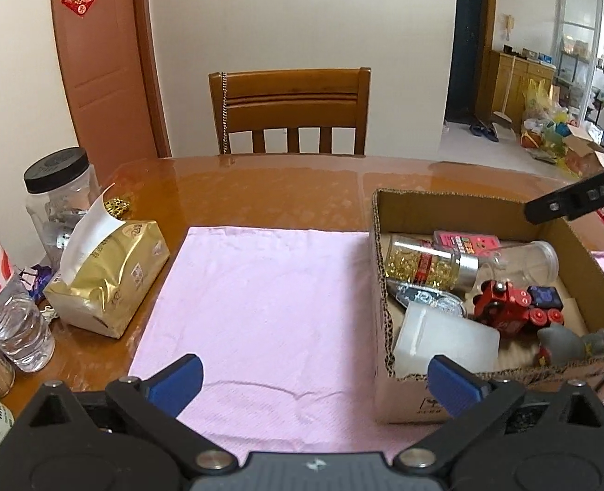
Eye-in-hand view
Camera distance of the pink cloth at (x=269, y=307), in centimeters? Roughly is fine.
35 centimeters
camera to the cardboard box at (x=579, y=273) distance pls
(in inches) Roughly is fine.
12 inches
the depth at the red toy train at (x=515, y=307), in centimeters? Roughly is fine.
26 centimeters
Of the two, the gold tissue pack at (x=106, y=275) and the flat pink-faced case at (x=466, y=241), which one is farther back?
the flat pink-faced case
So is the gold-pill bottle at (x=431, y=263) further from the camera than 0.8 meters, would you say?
no
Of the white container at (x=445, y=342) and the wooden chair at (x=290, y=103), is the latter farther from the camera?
yes
